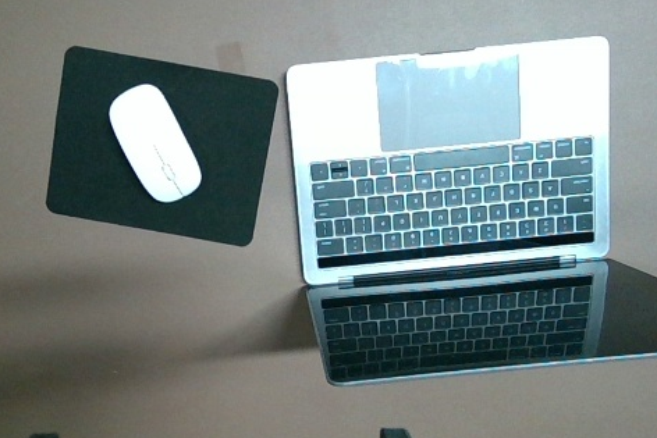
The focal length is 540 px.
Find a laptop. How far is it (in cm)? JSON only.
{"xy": [453, 170], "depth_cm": 51.9}
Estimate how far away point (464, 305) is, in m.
0.46
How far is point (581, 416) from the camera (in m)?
0.56
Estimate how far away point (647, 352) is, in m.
0.34
